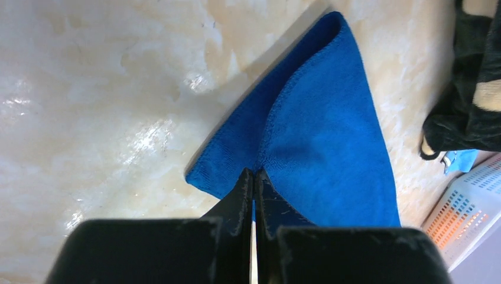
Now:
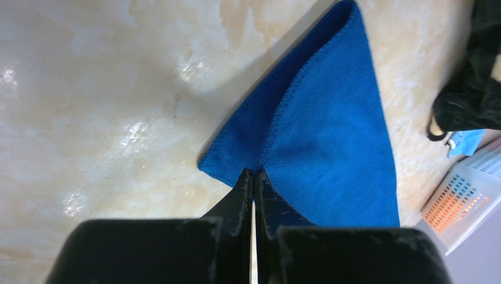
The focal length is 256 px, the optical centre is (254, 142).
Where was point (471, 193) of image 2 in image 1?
[470, 209]
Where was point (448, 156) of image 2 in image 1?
[445, 173]
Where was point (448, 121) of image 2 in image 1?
[439, 141]
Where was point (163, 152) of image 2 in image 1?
[154, 182]
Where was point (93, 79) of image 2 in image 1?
[88, 121]
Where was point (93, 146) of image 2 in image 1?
[89, 179]
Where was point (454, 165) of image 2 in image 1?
[453, 181]
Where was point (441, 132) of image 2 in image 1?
[432, 152]
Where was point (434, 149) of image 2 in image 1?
[429, 167]
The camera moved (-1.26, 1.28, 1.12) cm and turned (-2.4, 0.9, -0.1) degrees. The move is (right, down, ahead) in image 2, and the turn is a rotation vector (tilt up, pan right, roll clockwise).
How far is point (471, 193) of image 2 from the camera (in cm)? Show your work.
In image 1: (470, 209)
Lens distortion: small
Corrected for the turn = (470, 209) rotated by (2.4, -0.9, 0.1) degrees = (461, 197)
Parallax in x = 461 − 471 = -10 px
Pixels from centre = 461 − 254 = 207 px
Depth = (focal length × move right − pixels from centre × move ahead) / parallax = (256 × (-1.26) − 207 × 1.12) / (-10) = (-322.56 − 231.84) / (-10) = -554.4 / (-10) = 55.4 cm
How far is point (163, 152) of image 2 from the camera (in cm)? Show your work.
In image 1: (154, 182)
Lens distortion: small
Corrected for the turn = (154, 182) rotated by (2.4, -0.9, 0.1) degrees = (150, 171)
Parallax in y = 171 − 152 = 19 px
Pixels from centre = 171 − 142 = 29 px
Depth = (focal length × move down − pixels from centre × move ahead) / parallax = (256 × 1.28 − 29 × 1.12) / 19 = (327.68 − 32.48) / 19 = 295.2 / 19 = 15.5 cm
